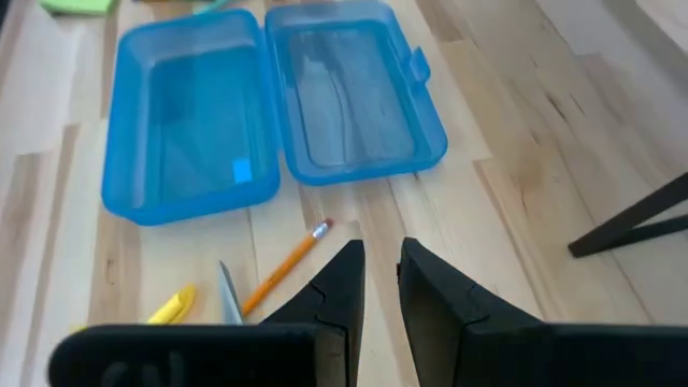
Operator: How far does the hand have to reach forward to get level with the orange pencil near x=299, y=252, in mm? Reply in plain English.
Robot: Projected onto the approach axis, the distance from the fingertips to the orange pencil near x=299, y=252 comes to 146 millimeters.
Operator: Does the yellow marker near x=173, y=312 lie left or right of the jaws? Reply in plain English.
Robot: Relative to the end effector, the yellow marker near x=173, y=312 falls on the left.
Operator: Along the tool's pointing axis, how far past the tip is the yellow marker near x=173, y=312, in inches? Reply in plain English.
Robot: Along the tool axis, the yellow marker near x=173, y=312 sits beyond the tool tip by 4.4 inches.
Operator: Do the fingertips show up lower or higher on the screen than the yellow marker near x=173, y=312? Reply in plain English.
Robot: The fingertips are higher in the image.
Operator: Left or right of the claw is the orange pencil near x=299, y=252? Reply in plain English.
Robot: Relative to my fingers, the orange pencil near x=299, y=252 is on my left.
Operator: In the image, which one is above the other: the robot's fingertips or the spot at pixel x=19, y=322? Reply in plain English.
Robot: The robot's fingertips appear above the spot at pixel x=19, y=322 in the image.
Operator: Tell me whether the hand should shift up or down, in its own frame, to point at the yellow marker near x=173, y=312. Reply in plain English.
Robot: In the gripper frame, the vertical direction toward the yellow marker near x=173, y=312 is down.
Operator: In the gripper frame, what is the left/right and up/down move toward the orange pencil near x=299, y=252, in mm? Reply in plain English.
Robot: The alignment correction needed for the orange pencil near x=299, y=252 in the gripper frame is 49 millimeters to the left and 82 millimeters down.
